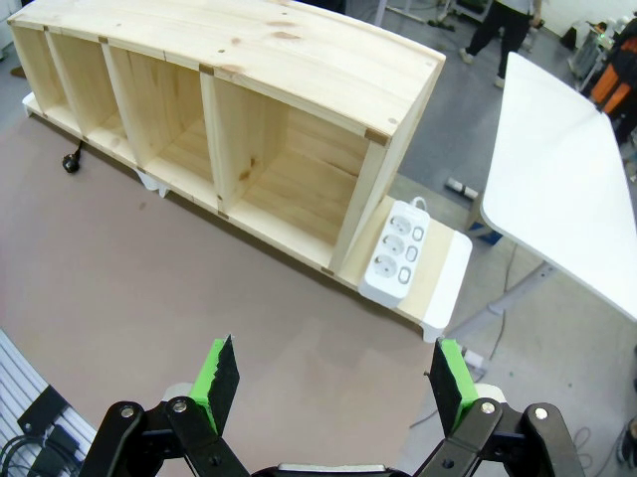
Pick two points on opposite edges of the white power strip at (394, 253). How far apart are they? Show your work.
Real size ≈ 6.9 cm
Opposite edges: (376, 246), (417, 263)
Size in the image = √((417 - 376)² + (263 - 246)²) = 44 px
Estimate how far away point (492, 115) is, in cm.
259.9
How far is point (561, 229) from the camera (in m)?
0.787
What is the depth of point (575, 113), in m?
1.172
